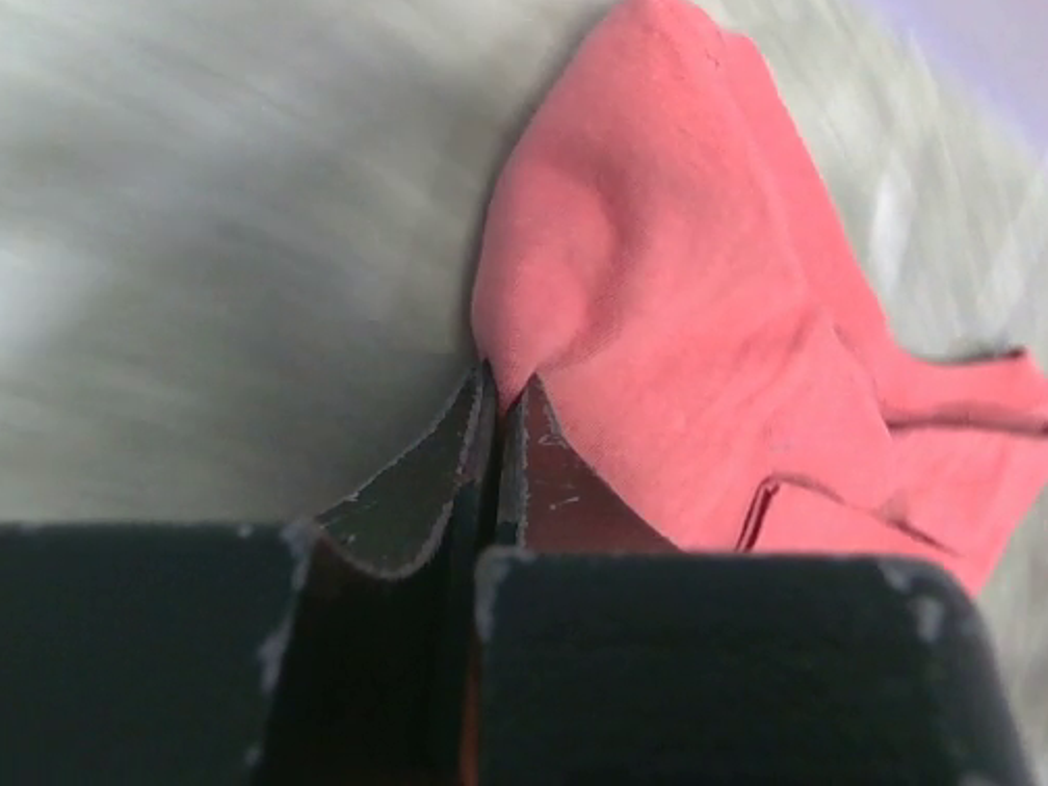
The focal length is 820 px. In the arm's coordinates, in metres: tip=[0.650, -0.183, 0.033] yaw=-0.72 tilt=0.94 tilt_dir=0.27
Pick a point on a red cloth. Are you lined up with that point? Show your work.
Red cloth: pixel (672, 275)
Where the gripper would land if it went straight down: (480, 377)
Offset right in the image ≈ 0.038 m
Offset up in the image ≈ 0.019 m
Image right, in the arm's axes = (cos(yaw), sin(yaw)) = (cos(-0.72), sin(-0.72)) = (0.752, -0.659)
Image up, in the arm's axes = (-sin(yaw), cos(yaw)) = (0.659, 0.752)
Move = offset right × image right + offset up × image up = 0.038 × (0.752, -0.659) + 0.019 × (0.659, 0.752) = (0.041, -0.011) m
Target = tip + move = (0.650, -0.183) + (0.041, -0.011) = (0.691, -0.194) m
Distance to move = √(0.041² + (-0.011)²) = 0.042 m
Lined up (within 0.02 m)? 0.042 ≥ 0.02, so no
